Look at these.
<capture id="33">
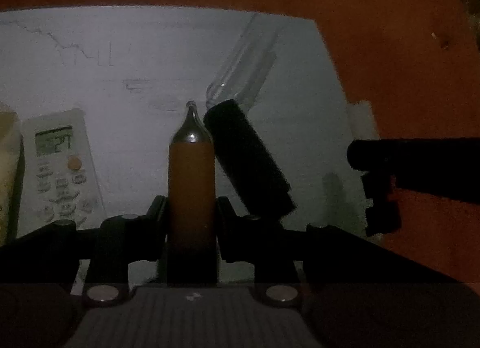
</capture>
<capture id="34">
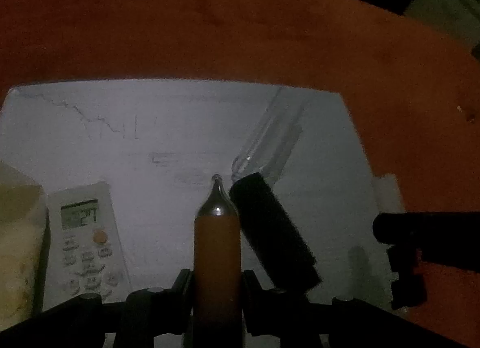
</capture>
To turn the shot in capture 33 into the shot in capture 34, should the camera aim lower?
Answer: no
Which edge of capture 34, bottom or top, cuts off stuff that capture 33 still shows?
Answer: bottom
